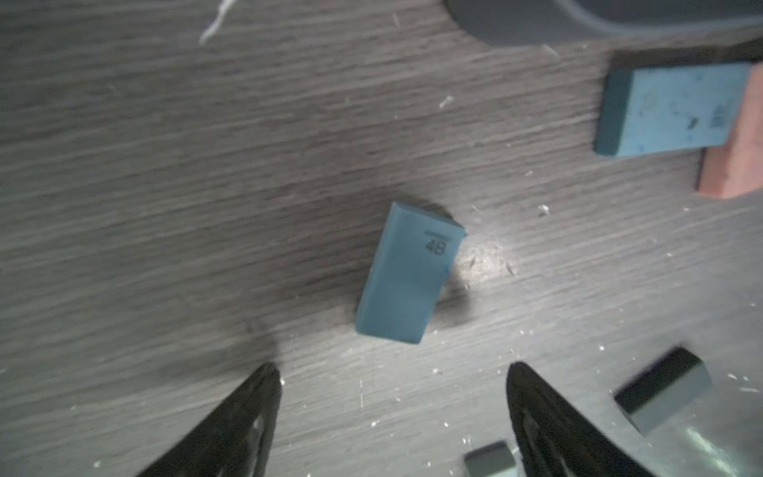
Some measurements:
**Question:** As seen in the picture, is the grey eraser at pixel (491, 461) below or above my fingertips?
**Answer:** below

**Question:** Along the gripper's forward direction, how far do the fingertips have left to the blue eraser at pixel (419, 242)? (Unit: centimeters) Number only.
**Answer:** 1.1

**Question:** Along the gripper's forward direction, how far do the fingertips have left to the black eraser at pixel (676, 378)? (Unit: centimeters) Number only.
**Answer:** 2.7

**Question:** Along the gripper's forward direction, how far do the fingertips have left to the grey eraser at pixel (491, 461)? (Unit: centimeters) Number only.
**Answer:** 0.9

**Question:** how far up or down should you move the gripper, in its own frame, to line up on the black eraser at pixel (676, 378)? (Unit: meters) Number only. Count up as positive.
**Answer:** -0.038

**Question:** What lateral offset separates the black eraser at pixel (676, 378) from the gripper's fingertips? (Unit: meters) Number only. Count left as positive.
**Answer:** -0.148

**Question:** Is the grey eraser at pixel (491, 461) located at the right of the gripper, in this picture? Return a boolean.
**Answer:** true

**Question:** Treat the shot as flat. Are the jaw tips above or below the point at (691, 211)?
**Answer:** below

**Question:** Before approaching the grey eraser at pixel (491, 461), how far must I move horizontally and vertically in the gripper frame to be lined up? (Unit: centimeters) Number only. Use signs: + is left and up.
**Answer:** [-5.3, -7.3]

